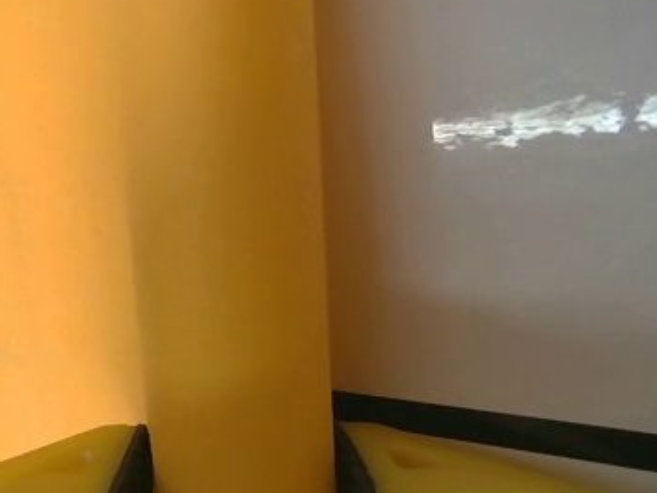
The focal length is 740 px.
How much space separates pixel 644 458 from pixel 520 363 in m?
0.014

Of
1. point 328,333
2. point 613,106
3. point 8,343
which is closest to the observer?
point 613,106

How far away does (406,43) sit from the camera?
0.079 m

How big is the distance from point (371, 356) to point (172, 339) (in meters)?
0.024

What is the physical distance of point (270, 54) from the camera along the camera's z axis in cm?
7.2

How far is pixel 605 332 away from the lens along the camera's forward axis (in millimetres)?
77

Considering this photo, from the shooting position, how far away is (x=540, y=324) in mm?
80

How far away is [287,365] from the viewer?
0.080 metres

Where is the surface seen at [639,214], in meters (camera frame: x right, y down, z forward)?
(0.029, -0.003, 0.073)

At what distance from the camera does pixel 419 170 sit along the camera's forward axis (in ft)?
0.268

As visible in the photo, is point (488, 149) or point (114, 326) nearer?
point (488, 149)

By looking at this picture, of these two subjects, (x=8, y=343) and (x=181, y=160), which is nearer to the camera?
(x=181, y=160)

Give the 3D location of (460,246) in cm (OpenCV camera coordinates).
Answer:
(1.4, 0.0, 8.2)

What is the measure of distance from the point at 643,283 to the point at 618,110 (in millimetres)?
16

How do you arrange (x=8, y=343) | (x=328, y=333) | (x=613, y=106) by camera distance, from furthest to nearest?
(x=8, y=343) → (x=328, y=333) → (x=613, y=106)

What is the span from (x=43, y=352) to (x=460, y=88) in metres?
0.083

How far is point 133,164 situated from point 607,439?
5.8 centimetres

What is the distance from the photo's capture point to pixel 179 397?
0.083 meters

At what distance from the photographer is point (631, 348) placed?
7.6 cm

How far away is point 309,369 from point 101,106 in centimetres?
4.7

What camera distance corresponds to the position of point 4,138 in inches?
4.46

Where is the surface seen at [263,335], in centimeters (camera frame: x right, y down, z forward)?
(-0.7, 0.9, 7.9)
